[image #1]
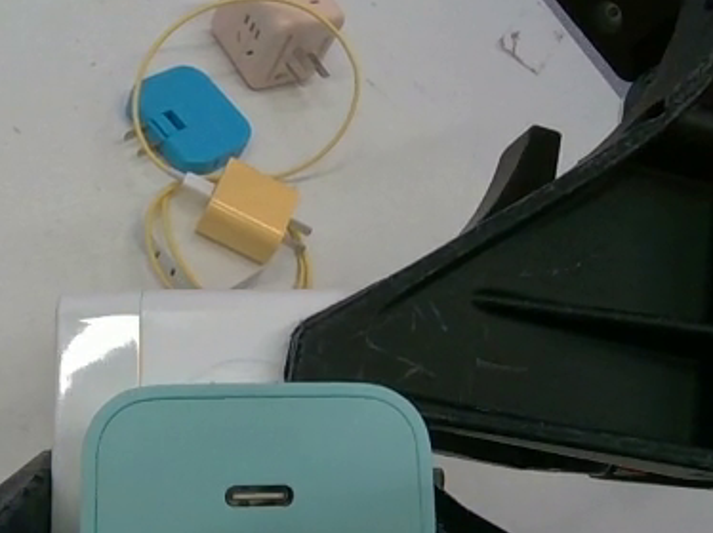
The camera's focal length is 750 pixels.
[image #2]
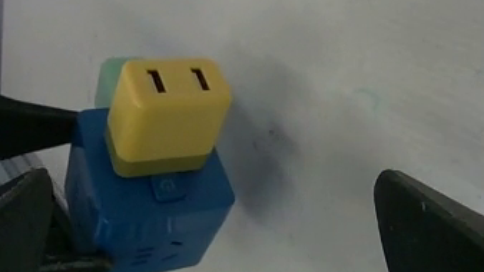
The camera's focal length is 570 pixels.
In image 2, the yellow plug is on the left.
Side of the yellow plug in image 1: left.
